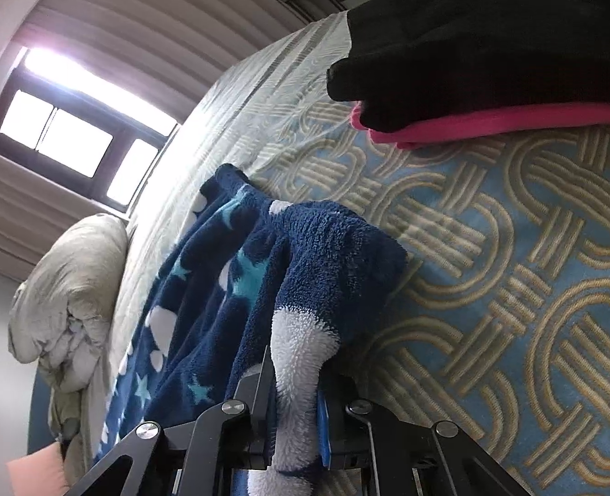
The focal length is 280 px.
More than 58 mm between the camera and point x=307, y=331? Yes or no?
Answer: yes
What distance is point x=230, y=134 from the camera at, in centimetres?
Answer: approx. 46.8 cm
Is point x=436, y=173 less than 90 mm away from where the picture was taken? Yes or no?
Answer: no
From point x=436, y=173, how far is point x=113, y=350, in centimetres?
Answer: approx. 75.8 cm
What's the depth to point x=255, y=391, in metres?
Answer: approx. 0.083 m
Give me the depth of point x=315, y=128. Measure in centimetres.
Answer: approx. 26.4 cm
